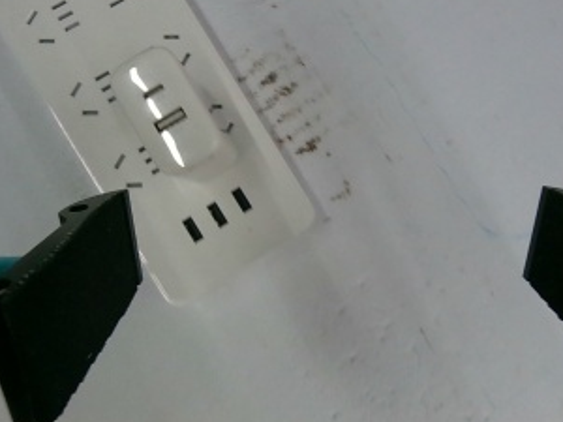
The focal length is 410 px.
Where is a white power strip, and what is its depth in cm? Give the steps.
Pixel: (109, 40)
Opposite edges: (73, 145), (219, 56)
Apparent size = √((219 − 73)² + (145 − 56)²) = 171 px
True size ≈ 8.4 cm
Distance from the camera = focal length × true size ÷ apparent size = 410 × 8.4 ÷ 171 = 20.1 cm
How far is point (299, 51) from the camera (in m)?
0.24
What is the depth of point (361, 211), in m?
0.24
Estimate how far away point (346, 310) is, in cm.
23.2
